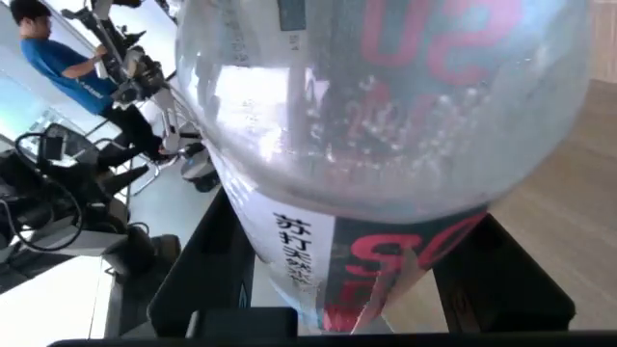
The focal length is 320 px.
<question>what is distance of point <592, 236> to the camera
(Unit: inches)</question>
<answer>Roughly 14.2 inches</answer>
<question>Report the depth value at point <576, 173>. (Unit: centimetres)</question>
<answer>Roughly 41.4 centimetres</answer>
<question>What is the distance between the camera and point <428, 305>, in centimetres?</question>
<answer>Roughly 39.9 centimetres</answer>
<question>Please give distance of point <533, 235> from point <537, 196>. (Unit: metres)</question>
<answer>Roughly 0.061 metres</answer>
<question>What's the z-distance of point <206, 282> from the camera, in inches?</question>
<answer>Roughly 2.9 inches</answer>
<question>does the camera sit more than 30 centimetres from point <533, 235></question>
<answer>Yes</answer>
